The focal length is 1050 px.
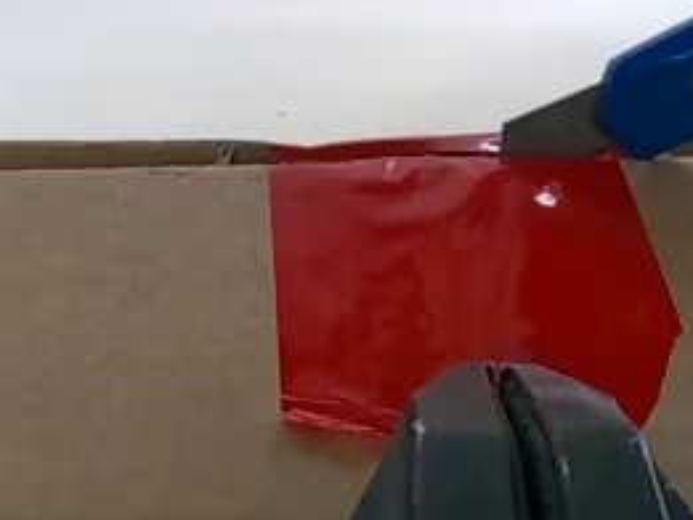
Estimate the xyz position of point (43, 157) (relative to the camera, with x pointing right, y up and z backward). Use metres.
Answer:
(-0.040, 0.013, -0.145)

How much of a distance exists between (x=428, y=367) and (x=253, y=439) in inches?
0.84

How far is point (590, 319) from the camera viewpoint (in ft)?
0.395

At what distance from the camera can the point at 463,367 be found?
8.9cm

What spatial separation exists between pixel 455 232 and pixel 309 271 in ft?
0.060

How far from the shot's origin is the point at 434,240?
12.6cm

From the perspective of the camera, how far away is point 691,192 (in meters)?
0.133

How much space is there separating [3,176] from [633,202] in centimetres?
8.0

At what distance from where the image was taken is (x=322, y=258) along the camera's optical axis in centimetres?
12.4

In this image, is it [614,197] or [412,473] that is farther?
[614,197]

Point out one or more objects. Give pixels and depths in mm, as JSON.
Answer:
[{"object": "red tape", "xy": [465, 266], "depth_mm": 124}]

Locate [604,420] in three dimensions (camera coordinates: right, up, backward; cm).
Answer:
(1.8, -1.2, -7.4)

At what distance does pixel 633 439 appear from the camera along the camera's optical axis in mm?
72

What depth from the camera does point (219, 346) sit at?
116mm

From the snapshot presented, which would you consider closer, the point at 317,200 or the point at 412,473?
the point at 412,473

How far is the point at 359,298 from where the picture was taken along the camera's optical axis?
0.395 feet

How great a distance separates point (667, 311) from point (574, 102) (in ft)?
0.125
